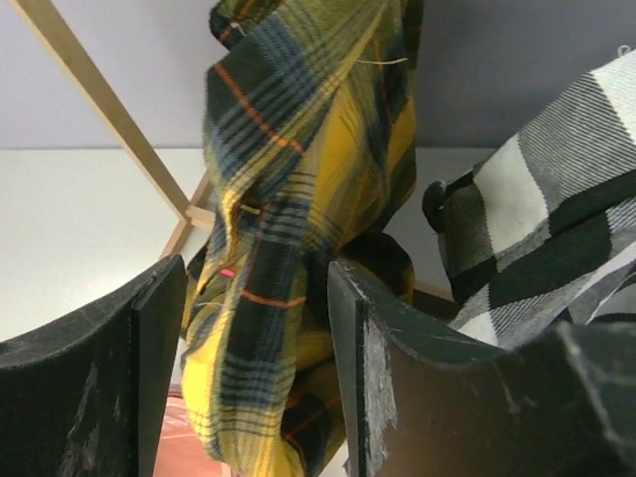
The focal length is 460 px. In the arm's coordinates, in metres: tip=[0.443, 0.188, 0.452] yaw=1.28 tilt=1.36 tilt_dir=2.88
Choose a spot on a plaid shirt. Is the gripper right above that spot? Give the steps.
Plaid shirt: pixel (288, 202)
Spot straight below the gripper: (272, 277)
Offset right in the image: about 0.007 m
Offset up in the image: about 0.024 m
Image right, in the arm's axes = (cos(yaw), sin(yaw)) = (cos(1.28), sin(1.28)) = (0.287, 0.958)
Image up, in the arm's axes = (-sin(yaw), cos(yaw)) = (-0.958, 0.287)
Move = offset right * image right + offset up * image up = 0.007 * (0.287, 0.958) + 0.024 * (-0.958, 0.287) = (-0.021, 0.014) m
Target = tip + move = (0.443, 0.188) + (-0.021, 0.014) = (0.422, 0.202) m
Distance to move = sqrt((-0.021)^2 + 0.014^2) = 0.025 m
Lined up (within 0.02 m)? 0.025 >= 0.02, so no
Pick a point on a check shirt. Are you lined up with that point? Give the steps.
Check shirt: pixel (543, 202)
Spot straight below the gripper: (272, 277)
Offset right in the image: about 0.102 m
Offset up in the image: about 0.028 m
Image right, in the arm's axes = (cos(yaw), sin(yaw)) = (cos(1.28), sin(1.28)) = (0.287, 0.958)
Image up, in the arm's axes = (-sin(yaw), cos(yaw)) = (-0.958, 0.287)
Move = offset right * image right + offset up * image up = 0.102 * (0.287, 0.958) + 0.028 * (-0.958, 0.287) = (0.002, 0.106) m
Target = tip + move = (0.443, 0.188) + (0.002, 0.106) = (0.445, 0.294) m
Distance to move = sqrt(0.002^2 + 0.106^2) = 0.106 m
Lined up (within 0.02 m)? 0.106 >= 0.02, so no
